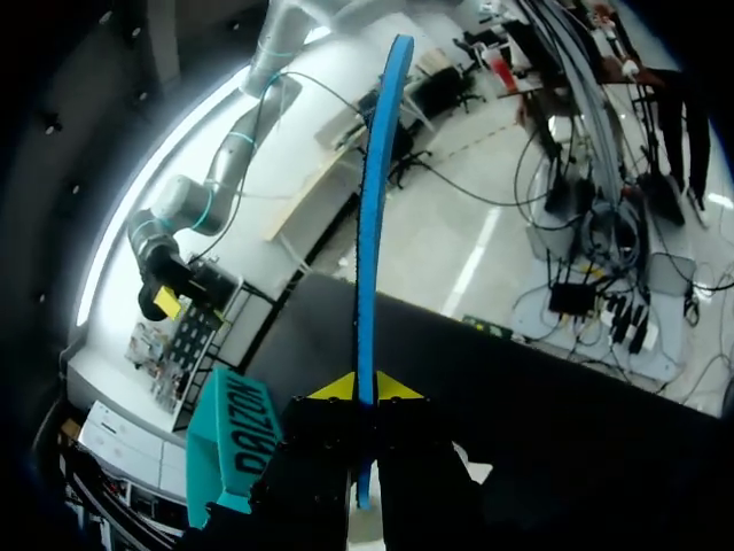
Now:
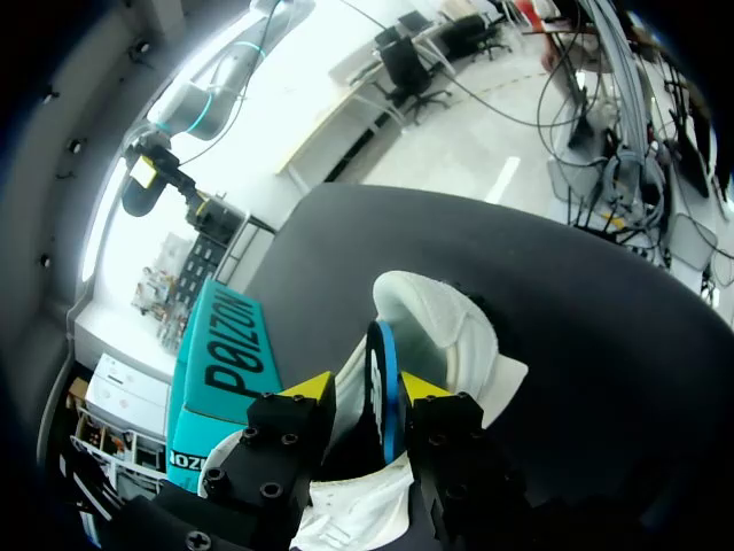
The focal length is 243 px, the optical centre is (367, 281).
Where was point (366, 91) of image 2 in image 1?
[351, 156]
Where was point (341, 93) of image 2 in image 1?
[327, 158]
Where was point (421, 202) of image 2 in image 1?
[409, 316]
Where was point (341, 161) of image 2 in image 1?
[329, 226]
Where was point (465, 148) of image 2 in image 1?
[447, 211]
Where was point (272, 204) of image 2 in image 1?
[264, 271]
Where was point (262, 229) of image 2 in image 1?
[254, 294]
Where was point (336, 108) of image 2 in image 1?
[323, 174]
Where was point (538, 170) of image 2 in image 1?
[517, 230]
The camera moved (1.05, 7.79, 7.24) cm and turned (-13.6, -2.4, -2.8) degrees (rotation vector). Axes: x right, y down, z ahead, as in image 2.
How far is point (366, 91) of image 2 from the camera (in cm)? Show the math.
In image 1: (351, 156)
Lens distortion: too large to triangulate
Estimated depth ~ 231.5 cm
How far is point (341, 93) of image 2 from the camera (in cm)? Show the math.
In image 1: (327, 158)
Lens distortion: too large to triangulate
Estimated depth ~ 245.0 cm
